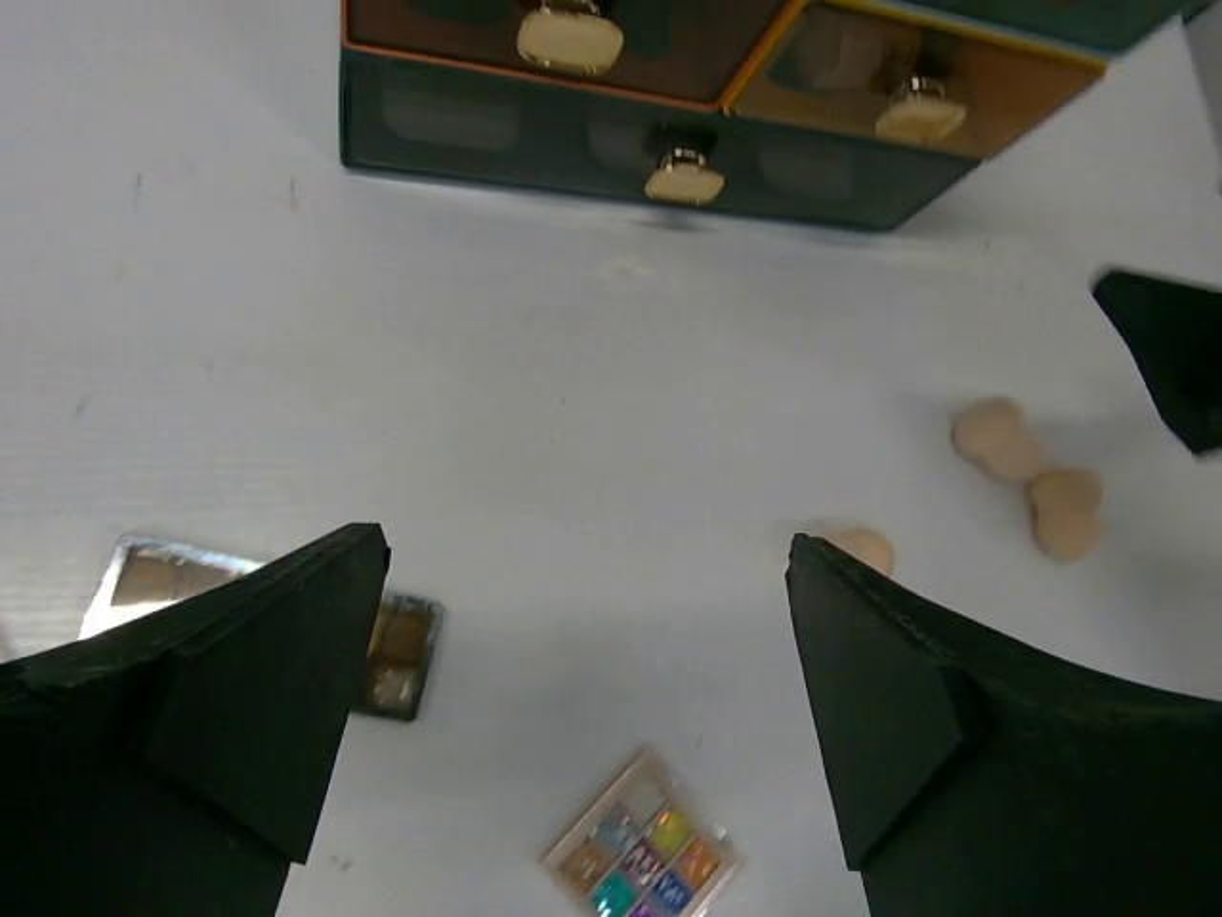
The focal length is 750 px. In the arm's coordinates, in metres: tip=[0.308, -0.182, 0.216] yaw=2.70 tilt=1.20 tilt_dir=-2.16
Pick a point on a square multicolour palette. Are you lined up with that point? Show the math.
Square multicolour palette: at (640, 858)
Spot straight below the gripper: (436, 625)
Offset right in the image ≈ 0.098 m
Offset up in the image ≈ -0.099 m
Image right, in the arm's axes = (cos(yaw), sin(yaw)) = (cos(2.70), sin(2.70)) = (-0.904, 0.427)
Image up, in the arm's axes = (-sin(yaw), cos(yaw)) = (-0.427, -0.904)
Move = offset right × image right + offset up × image up = 0.098 × (-0.904, 0.427) + (-0.099) × (-0.427, -0.904) = (-0.046, 0.131) m
Target = tip + move = (0.308, -0.182) + (-0.046, 0.131) = (0.262, -0.051) m
Distance to move = √((-0.046)² + 0.131²) = 0.139 m
Lined up (within 0.02 m)? 0.139 ≥ 0.02, so no
